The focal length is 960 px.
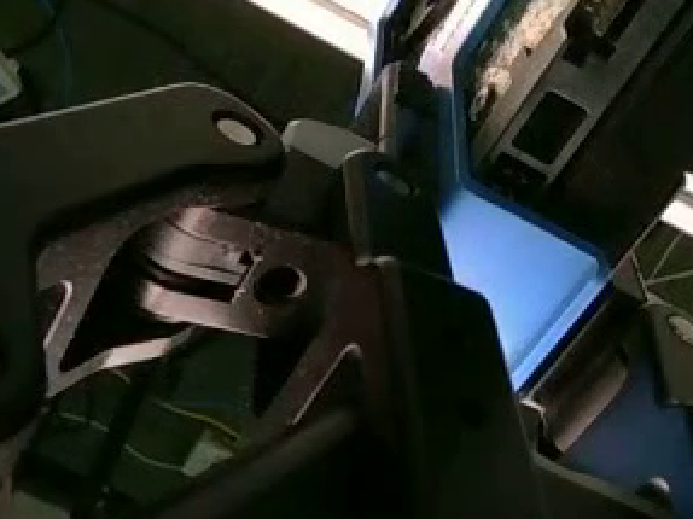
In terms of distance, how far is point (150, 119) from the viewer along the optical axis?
105 millimetres

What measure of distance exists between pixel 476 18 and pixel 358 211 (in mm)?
68

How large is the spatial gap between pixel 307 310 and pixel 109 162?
0.030m

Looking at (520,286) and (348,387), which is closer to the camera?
(348,387)

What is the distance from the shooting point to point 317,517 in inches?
3.01

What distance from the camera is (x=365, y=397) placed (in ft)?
0.287

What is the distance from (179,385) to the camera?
1633mm

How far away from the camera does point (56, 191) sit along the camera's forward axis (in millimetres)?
89

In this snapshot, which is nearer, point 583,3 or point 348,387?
point 348,387

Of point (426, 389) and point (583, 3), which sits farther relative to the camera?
point (583, 3)

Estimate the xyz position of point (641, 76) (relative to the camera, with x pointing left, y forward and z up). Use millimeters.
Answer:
(-38, 120, 24)

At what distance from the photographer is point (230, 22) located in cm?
135.2

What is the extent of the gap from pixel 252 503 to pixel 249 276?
4.1 centimetres

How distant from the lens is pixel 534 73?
127 millimetres

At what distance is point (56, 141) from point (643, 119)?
0.073 m

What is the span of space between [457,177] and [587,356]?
0.101ft

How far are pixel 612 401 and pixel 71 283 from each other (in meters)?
0.068

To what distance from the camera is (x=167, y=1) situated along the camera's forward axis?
1.344 meters

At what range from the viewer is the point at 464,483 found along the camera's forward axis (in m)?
0.076

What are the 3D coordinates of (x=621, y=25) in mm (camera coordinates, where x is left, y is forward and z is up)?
(-35, 120, 30)

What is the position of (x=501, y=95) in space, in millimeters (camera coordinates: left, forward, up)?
(-23, 139, 24)
